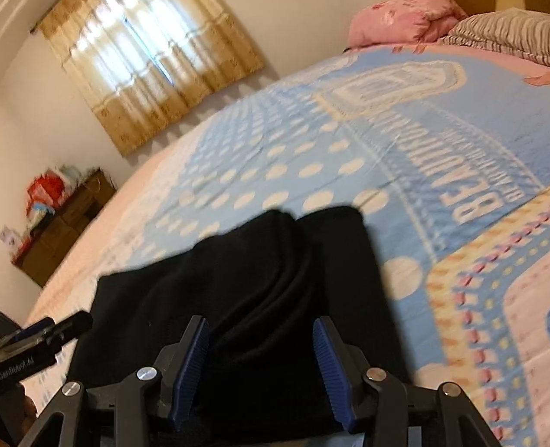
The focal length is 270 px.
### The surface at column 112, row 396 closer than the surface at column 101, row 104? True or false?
True.

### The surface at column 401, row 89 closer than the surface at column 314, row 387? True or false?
False.

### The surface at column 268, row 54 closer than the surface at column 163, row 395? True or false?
False.

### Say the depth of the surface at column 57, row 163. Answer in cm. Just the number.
210.6

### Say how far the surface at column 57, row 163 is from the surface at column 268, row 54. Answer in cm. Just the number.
237.6

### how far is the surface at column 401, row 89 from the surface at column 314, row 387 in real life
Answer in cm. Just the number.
48.4

